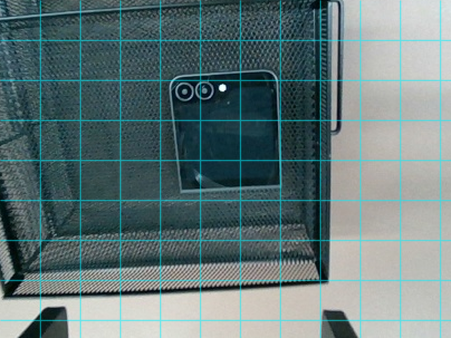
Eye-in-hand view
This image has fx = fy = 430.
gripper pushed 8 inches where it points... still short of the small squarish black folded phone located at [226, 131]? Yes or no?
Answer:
No
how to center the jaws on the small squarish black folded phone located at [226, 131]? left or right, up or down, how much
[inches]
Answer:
Shift 0.4 inches to the right and 2.6 inches up.
